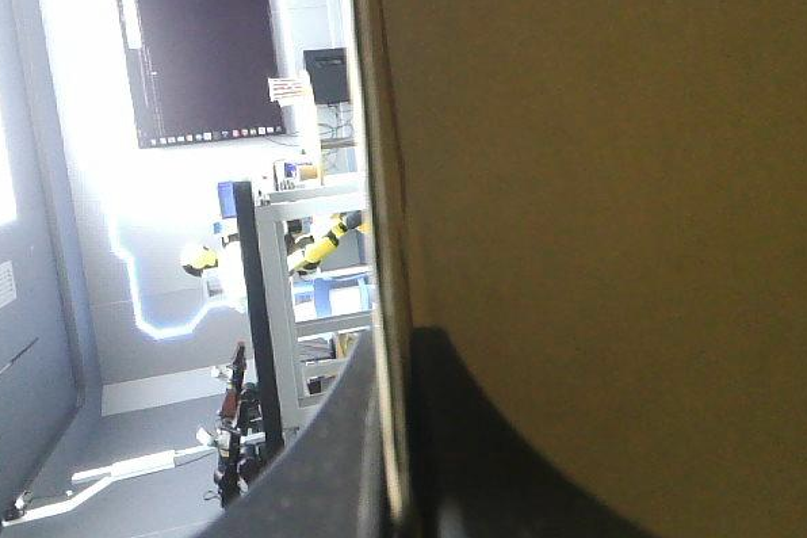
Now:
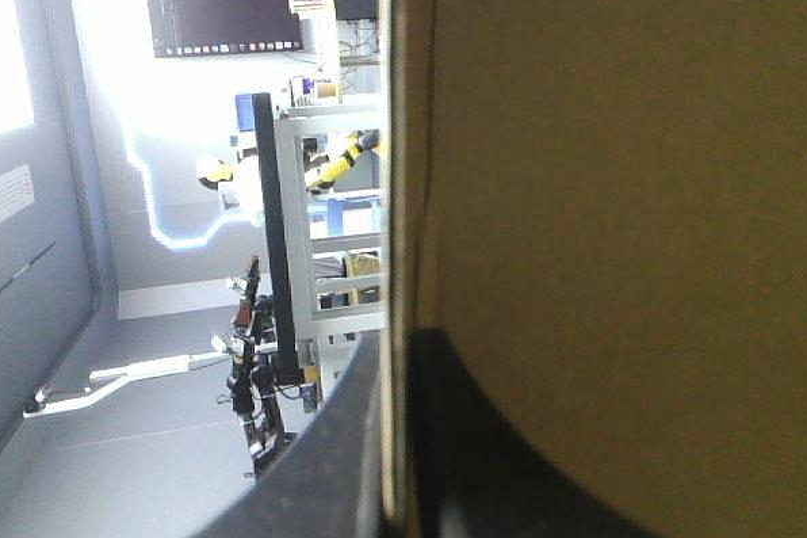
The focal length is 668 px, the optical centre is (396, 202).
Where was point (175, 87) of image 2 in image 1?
[159, 176]
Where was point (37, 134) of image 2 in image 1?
[19, 230]
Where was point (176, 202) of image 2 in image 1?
[161, 291]
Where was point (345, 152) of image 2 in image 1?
[329, 232]
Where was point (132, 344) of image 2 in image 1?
[115, 442]
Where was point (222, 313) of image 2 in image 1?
[208, 404]
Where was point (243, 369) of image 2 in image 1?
[229, 462]
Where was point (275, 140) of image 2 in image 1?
[256, 225]
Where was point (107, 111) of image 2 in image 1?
[91, 203]
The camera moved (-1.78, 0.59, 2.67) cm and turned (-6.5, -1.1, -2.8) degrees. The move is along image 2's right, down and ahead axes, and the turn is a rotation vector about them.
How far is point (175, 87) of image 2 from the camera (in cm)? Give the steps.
In image 1: (159, 176)
Lens distortion: small
With the camera's turn undone = (159, 176) rotated by (6.5, 1.1, 2.8) degrees = (174, 89)
Shift in y = 89 - 87 = 2 px, too small to triangulate
Depth by eye ≈ 505.6 cm
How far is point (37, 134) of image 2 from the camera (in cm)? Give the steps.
In image 1: (19, 230)
Lens distortion: small
With the camera's turn undone = (19, 230) rotated by (6.5, 1.1, 2.8) degrees = (35, 136)
Shift in x = 35 - 37 = -2 px, too small to triangulate
Depth by eye ≈ 460.1 cm
